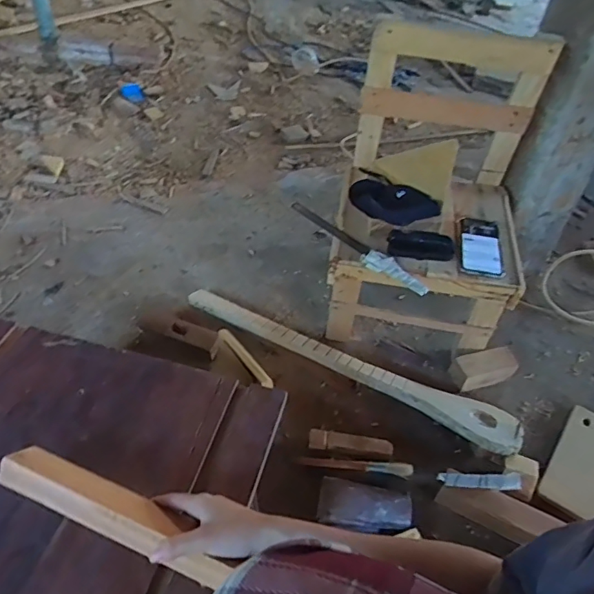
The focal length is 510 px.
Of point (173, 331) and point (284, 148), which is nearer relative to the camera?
point (173, 331)

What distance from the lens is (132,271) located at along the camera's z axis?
1153 millimetres

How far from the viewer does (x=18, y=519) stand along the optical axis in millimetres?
591

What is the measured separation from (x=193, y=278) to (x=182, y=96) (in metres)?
0.981

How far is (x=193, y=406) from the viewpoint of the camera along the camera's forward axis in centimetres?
69.3

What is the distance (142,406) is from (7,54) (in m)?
1.866

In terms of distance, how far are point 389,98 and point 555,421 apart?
2.178 ft

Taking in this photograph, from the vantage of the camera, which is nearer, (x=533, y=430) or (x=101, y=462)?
(x=101, y=462)

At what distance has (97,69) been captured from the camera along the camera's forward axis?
1.960 metres

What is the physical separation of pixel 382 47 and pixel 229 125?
0.933m

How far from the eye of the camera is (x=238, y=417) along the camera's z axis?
2.361 feet

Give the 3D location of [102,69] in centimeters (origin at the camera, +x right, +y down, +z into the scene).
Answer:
(-73.9, -86.4, 195.3)

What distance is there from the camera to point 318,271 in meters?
1.187

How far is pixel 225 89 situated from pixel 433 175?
1.251 m

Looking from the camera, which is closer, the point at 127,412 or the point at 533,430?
the point at 127,412

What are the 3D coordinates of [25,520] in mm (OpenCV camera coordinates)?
(-313, 257, 592)

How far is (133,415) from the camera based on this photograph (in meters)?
0.687

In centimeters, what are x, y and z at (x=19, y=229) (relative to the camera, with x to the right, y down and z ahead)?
(-66.9, -16.4, 124.1)

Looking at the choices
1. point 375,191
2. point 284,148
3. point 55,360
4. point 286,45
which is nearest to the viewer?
point 55,360

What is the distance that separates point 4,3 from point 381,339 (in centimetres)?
225.5

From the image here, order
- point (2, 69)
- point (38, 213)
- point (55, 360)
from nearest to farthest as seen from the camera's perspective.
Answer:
1. point (55, 360)
2. point (38, 213)
3. point (2, 69)

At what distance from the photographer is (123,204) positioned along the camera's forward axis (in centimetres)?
132.6

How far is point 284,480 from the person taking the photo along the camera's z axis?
814mm
